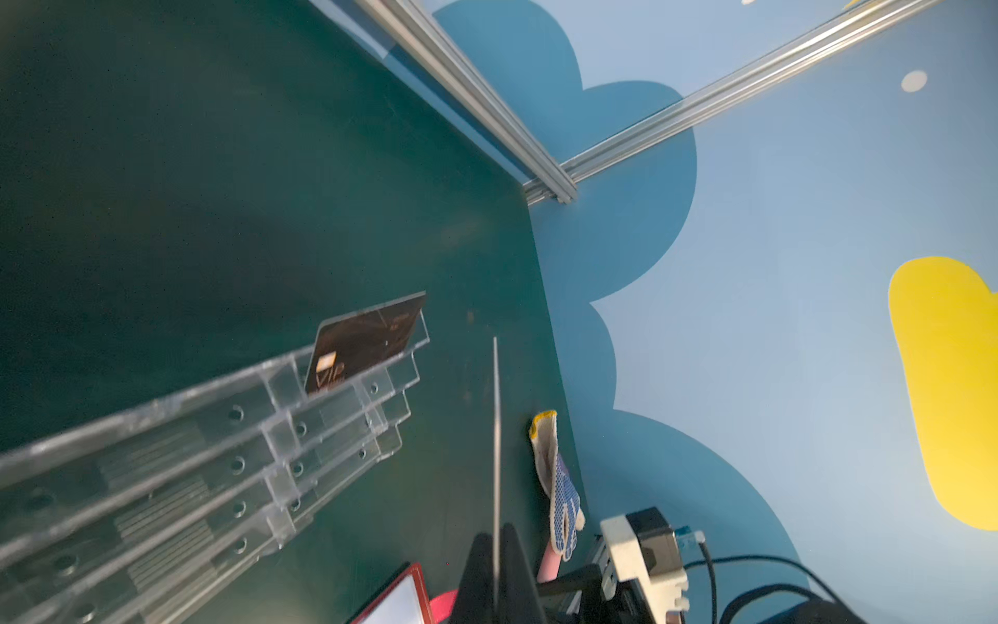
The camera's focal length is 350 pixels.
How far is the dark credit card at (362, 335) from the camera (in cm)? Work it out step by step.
Actual span ~ 7.7 cm
Edge pixels: (309, 363), (422, 306)
Apparent span = sqrt((422 - 309)**2 + (363 - 306)**2) = 127 px
Distance = focal length * actual span / apparent span = 350 * 7.7 / 127 = 21.2 cm
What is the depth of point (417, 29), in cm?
35.8
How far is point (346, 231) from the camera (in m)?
0.32
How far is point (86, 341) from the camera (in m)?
0.17
